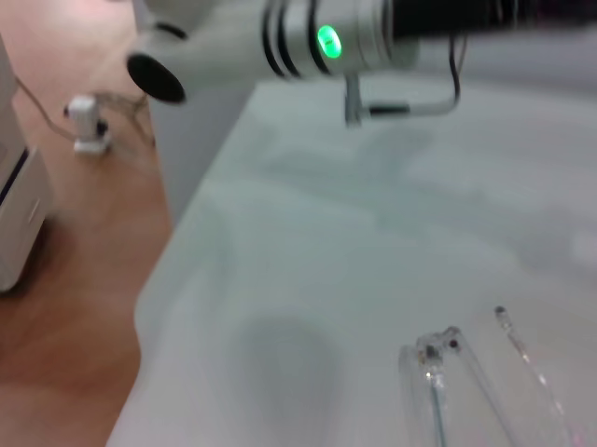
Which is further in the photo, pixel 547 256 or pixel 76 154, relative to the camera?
pixel 76 154

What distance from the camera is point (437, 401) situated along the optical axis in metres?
0.339

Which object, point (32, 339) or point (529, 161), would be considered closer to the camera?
point (529, 161)

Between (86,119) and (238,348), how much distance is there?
1.346 metres

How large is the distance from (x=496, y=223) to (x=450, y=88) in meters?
0.208

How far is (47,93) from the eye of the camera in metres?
1.789

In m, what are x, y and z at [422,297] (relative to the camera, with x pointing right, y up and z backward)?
(0.082, -0.050, -0.397)

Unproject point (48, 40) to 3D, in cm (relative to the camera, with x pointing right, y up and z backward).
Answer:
(-90.8, 66.2, -202.4)

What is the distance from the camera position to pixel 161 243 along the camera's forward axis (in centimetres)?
136.9

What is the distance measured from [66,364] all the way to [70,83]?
3.468 feet

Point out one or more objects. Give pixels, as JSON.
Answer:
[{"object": "glasses", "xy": [448, 373]}]

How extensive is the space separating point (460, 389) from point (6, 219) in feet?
3.704

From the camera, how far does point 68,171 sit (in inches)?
60.50

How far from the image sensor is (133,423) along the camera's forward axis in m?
0.324

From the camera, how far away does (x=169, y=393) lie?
0.337m

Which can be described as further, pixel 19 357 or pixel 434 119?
pixel 19 357

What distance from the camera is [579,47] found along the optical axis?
579 mm

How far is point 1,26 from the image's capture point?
208.4cm
